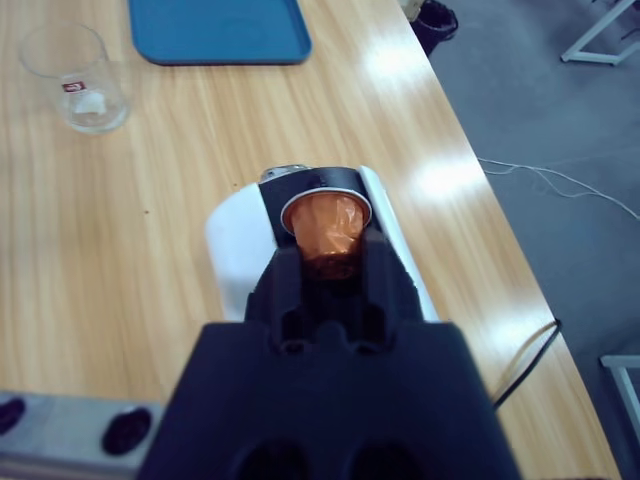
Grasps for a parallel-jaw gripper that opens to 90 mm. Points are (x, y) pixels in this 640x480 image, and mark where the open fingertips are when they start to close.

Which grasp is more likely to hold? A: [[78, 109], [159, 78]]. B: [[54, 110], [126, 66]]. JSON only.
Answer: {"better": "B", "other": "slips"}

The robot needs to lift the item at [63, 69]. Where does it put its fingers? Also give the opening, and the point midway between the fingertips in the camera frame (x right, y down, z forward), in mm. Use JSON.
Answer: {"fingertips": [[25, 85], [117, 55]], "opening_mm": 90, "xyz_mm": [-255, -185, 286]}

